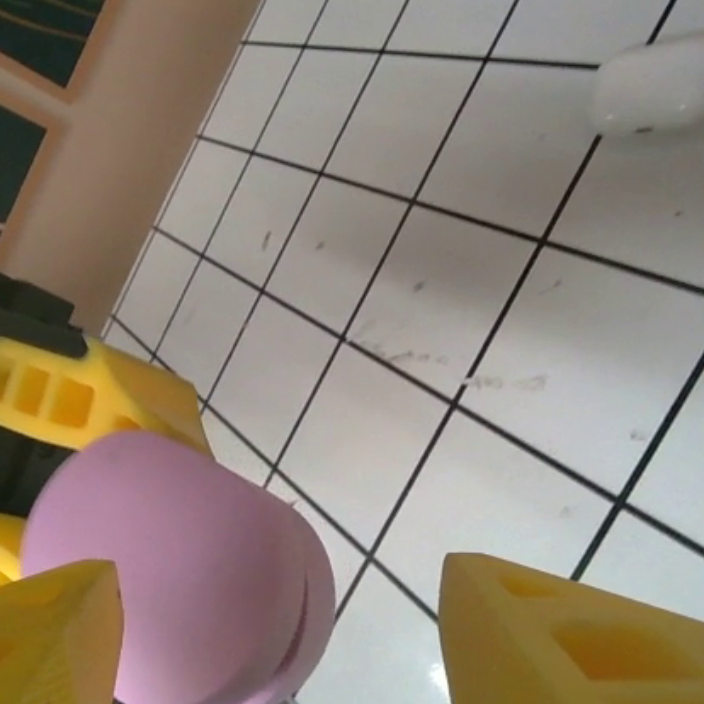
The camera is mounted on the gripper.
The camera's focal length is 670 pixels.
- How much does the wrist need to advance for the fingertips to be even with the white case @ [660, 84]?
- Roughly 10.8 in ahead of the tips.
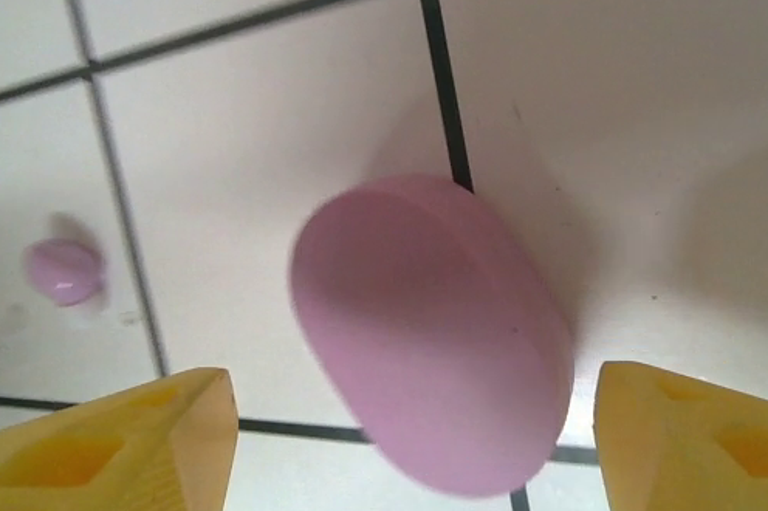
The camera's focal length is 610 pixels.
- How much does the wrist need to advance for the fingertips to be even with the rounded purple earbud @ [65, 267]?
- Roughly 2.8 in ahead of the tips.
